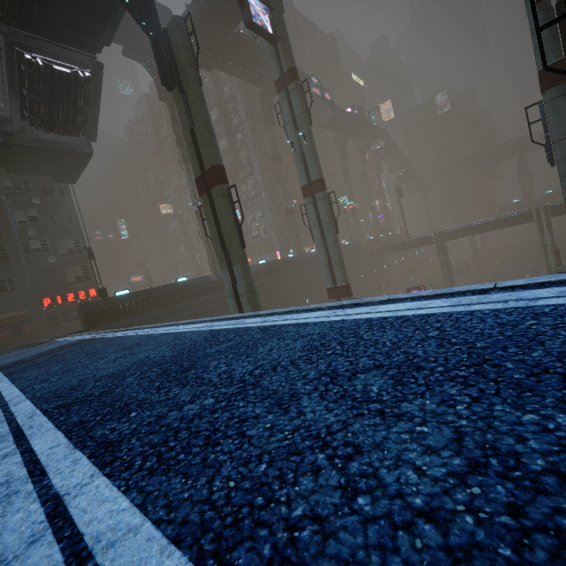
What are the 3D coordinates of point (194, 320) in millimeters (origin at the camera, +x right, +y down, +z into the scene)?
(-2455, 1038, 7816)

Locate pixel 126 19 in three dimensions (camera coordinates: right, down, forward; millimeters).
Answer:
(-15840, -26699, 28719)

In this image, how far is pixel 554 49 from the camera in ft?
44.8

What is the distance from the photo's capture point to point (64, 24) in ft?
52.2

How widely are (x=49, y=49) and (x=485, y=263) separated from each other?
8895 centimetres

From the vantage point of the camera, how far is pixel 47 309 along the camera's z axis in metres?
28.3

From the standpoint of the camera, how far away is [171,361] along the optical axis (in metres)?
3.78

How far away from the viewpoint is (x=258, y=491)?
113 centimetres

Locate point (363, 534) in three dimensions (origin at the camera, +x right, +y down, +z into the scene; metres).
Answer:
(0.24, 0.76, 0.86)

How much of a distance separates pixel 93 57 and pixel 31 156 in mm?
9015

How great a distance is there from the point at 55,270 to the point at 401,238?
72.2m

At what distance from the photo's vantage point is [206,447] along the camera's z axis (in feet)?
5.06

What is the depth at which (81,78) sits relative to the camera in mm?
18094

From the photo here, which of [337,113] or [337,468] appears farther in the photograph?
[337,113]

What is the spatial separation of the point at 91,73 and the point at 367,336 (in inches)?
1046

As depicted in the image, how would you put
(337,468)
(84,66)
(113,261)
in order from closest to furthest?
(337,468) < (84,66) < (113,261)

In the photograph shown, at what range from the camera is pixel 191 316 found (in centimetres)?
2709

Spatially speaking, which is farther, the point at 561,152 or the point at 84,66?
the point at 84,66

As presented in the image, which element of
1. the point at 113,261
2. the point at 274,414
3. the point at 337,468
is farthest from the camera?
the point at 113,261

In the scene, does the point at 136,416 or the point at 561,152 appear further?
the point at 561,152

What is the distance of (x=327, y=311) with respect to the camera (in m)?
4.47

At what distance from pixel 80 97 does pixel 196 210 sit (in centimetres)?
1642

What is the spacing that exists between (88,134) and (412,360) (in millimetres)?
28868
